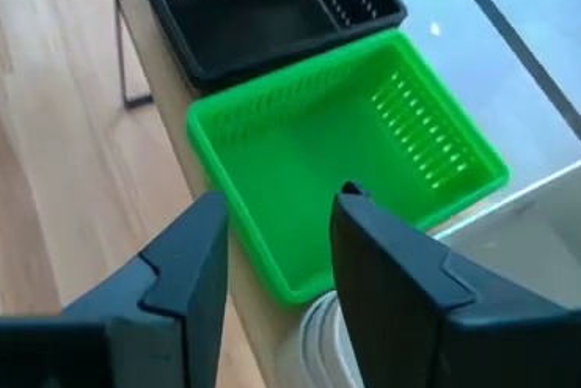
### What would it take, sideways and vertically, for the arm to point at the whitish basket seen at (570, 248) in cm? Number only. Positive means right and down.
18.1, 11.2

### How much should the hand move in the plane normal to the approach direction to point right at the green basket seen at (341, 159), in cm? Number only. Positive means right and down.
6.3, 8.9

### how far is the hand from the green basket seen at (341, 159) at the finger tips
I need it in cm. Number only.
24.4

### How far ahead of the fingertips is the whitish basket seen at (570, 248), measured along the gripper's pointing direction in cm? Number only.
14.7

